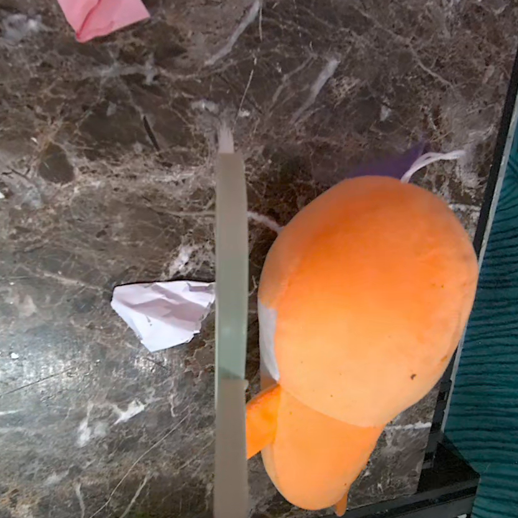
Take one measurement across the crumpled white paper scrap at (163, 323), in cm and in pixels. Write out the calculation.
Actual size ≈ 3.8 cm
Edge pixels: (162, 281), (164, 349)
Size in the image = √((164 - 162)² + (349 - 281)²) = 68 px
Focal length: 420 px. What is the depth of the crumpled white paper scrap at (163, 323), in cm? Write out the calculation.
Distance from the camera = focal length · actual size / size in the image = 420 · 3.8 / 68 = 23.5 cm
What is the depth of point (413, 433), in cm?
34.8
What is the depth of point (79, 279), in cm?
22.3
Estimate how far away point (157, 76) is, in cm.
20.8
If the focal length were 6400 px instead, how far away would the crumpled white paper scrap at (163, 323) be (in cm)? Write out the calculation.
Distance from the camera = focal length · actual size / size in the image = 6400 · 3.8 / 68 = 357.6 cm
